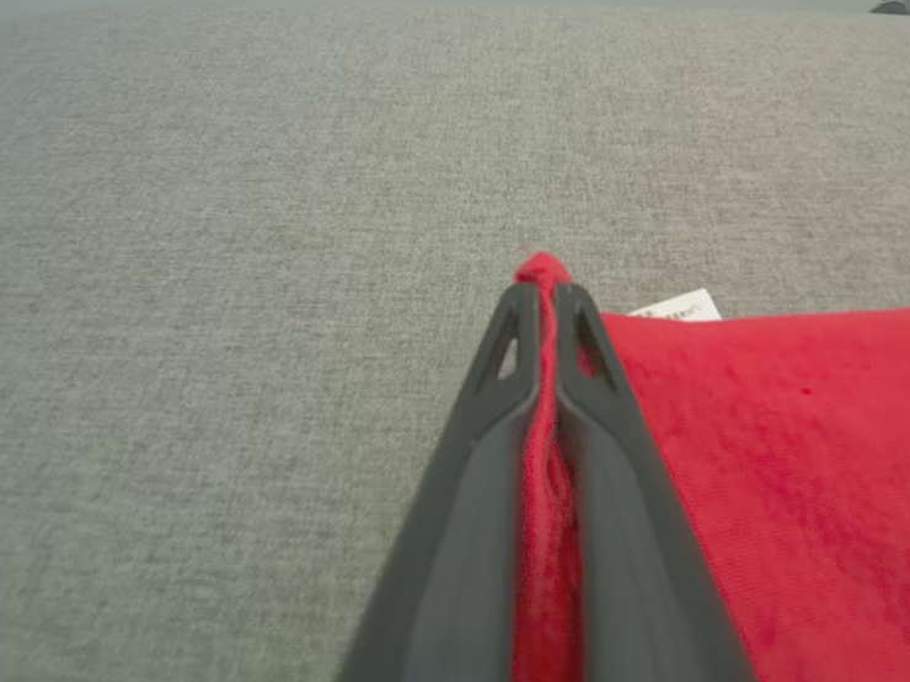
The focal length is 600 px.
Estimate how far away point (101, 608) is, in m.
0.100
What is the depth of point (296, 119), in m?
0.187
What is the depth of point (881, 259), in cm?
14.8
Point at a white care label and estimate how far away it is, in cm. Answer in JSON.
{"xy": [688, 307], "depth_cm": 13.8}
